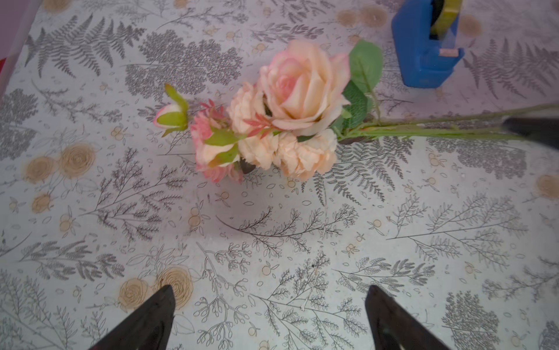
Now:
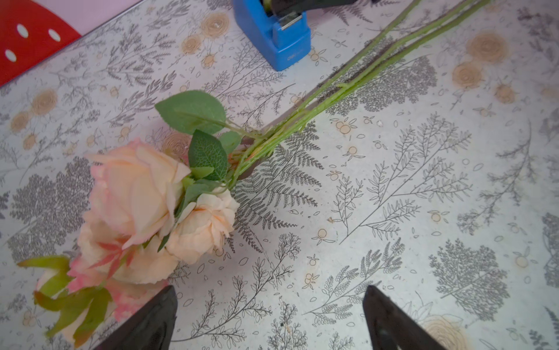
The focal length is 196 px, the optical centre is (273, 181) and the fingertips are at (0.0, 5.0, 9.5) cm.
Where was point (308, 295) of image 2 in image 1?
[343, 259]
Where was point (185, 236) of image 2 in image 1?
[306, 148]
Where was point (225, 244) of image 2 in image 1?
[299, 181]
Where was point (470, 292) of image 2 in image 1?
[466, 337]
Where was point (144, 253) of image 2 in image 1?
[270, 139]
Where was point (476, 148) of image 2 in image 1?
[526, 242]
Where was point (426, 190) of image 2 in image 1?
[472, 246]
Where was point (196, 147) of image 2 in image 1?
[345, 93]
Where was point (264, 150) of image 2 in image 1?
[374, 133]
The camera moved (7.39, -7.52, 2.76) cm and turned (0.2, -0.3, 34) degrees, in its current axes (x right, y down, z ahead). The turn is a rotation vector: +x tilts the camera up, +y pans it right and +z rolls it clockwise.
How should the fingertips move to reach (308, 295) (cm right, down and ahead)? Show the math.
Match in image 1: (343, 259)
Lens distortion: small
With the camera's turn undone = (343, 259) rotated by (-0.2, 0.3, -34) degrees = (376, 207)
Parallax in y = 207 − 295 = -88 px
Pixels from centre = 207 − 181 = 26 px
Depth = (focal length × move down − pixels from centre × move ahead) / parallax = (196 × (-7.52) − 26 × 2.76) / (-88) = (-1473.92 − 71.76) / (-88) = -1545.68 / (-88) = 17.6 cm
Right of the camera ≈ 3.2 cm
Down from the camera ≈ 9.7 cm
From the fingertips = (right, down, depth) − fingertips = (3.2, 9.7, 17.6) − (0.0, 5.0, 9.5) = (3.2, 4.7, 8.1) cm
Between the fingers? no
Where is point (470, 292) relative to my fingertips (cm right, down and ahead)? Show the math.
Match in image 1: (466, 337)
Lens distortion: small
With the camera's turn undone = (466, 337) rotated by (-0.2, 0.3, -34) degrees = (523, 203)
Parallax in y = 203 − 292 = -89 px
Pixels from centre = 203 − 181 = 22 px
Depth = (focal length × move down − pixels from centre × move ahead) / parallax = (196 × (-7.52) − 22 × 2.76) / (-89) = (-1473.92 − 60.72) / (-89) = -1534.64 / (-89) = 17.2 cm
Right of the camera ≈ 17.5 cm
Down from the camera ≈ 9.2 cm
From the fingertips = (right, down, depth) − fingertips = (17.5, 9.2, 17.2) − (0.0, 5.0, 9.5) = (17.5, 4.2, 7.7) cm
Between the fingers? no
